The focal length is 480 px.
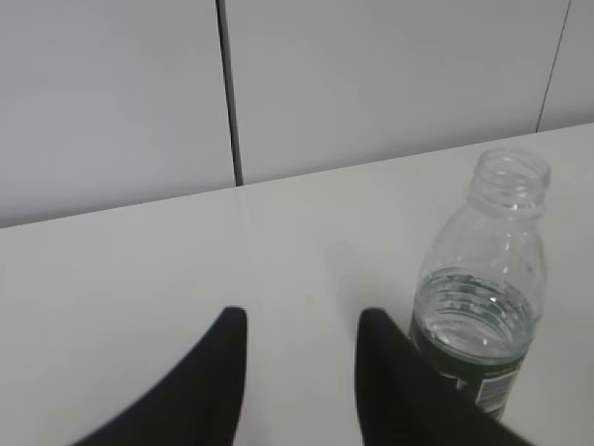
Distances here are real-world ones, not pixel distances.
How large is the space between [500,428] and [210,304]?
31.2 cm

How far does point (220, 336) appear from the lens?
3.93 inches

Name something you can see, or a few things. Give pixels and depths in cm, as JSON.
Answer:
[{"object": "bottle", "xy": [483, 289], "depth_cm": 22.5}]

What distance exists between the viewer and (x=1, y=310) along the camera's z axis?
36.8cm

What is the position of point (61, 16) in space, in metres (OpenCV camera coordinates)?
(-0.192, -0.168, 0.386)

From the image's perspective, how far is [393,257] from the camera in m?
0.410

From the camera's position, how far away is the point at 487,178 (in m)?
0.201

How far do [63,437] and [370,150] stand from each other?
412mm

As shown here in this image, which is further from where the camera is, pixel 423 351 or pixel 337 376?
pixel 337 376

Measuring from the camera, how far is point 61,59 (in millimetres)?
404

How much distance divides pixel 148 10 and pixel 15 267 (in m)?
0.245

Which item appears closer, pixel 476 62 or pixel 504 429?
pixel 504 429

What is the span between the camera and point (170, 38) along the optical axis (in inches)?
16.43

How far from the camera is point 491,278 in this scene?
8.77 inches

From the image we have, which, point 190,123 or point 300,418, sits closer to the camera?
point 300,418

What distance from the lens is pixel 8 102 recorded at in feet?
1.352

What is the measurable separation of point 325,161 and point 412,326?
0.315 m

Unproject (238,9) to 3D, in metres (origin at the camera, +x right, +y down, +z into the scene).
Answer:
(-0.052, -0.190, 0.420)
